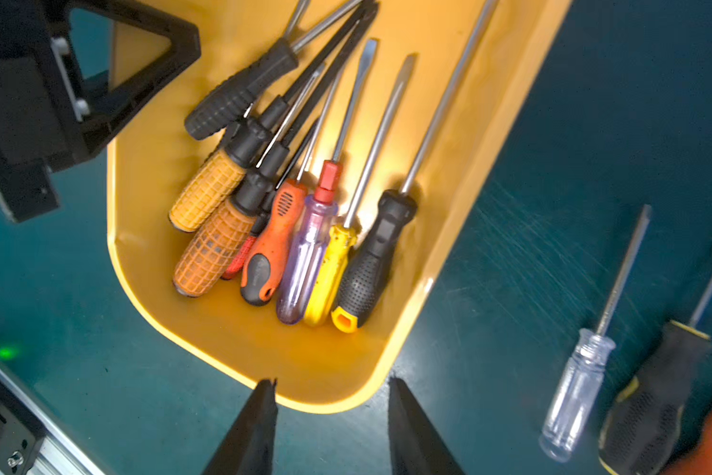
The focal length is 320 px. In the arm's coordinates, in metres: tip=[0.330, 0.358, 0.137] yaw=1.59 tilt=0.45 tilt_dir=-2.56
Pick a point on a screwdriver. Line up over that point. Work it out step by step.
Screwdriver: pixel (363, 281)
Going straight down, the gripper lands at: (363, 308)
Error right in the picture ≈ 0.000 m
Error up in the picture ≈ 0.015 m
Picture right, in the arm's axes = (cos(yaw), sin(yaw)) = (cos(1.59), sin(1.59)) = (-0.019, 1.000)
Picture up, in the arm's axes = (-sin(yaw), cos(yaw)) = (-1.000, -0.019)
Move = error right * picture right + error up * picture up = 0.000 * (-0.019, 1.000) + 0.015 * (-1.000, -0.019) = (-0.015, 0.000) m
Goal = tip + move = (0.330, 0.358) + (-0.015, 0.000) = (0.315, 0.358) m
Distance to move = sqrt((-0.015)^2 + 0.000^2) = 0.015 m
Already lined up (within 0.02 m)? 0.015 < 0.02, so yes
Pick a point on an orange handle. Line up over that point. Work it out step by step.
Orange handle: pixel (265, 266)
Going straight down, the gripper lands at: (363, 308)
Error right in the picture ≈ -0.061 m
Error up in the picture ≈ 0.020 m
Picture right, in the arm's axes = (cos(yaw), sin(yaw)) = (cos(1.59), sin(1.59)) = (-0.019, 1.000)
Picture up, in the arm's axes = (-sin(yaw), cos(yaw)) = (-1.000, -0.019)
Move = error right * picture right + error up * picture up = -0.061 * (-0.019, 1.000) + 0.020 * (-1.000, -0.019) = (-0.019, -0.061) m
Goal = tip + move = (0.330, 0.358) + (-0.019, -0.061) = (0.311, 0.297) m
Distance to move = sqrt((-0.019)^2 + (-0.061)^2) = 0.064 m
Already lined up (within 0.02 m)? 0.064 >= 0.02, so no
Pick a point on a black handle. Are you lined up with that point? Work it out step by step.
Black handle: pixel (224, 105)
Going straight down, the gripper lands at: (363, 308)
Error right in the picture ≈ -0.077 m
Error up in the picture ≈ 0.106 m
Picture right, in the arm's axes = (cos(yaw), sin(yaw)) = (cos(1.59), sin(1.59)) = (-0.019, 1.000)
Picture up, in the arm's axes = (-sin(yaw), cos(yaw)) = (-1.000, -0.019)
Move = error right * picture right + error up * picture up = -0.077 * (-0.019, 1.000) + 0.106 * (-1.000, -0.019) = (-0.105, -0.079) m
Goal = tip + move = (0.330, 0.358) + (-0.105, -0.079) = (0.225, 0.279) m
Distance to move = sqrt((-0.105)^2 + (-0.079)^2) = 0.131 m
Lined up (within 0.02 m)? 0.131 >= 0.02, so no
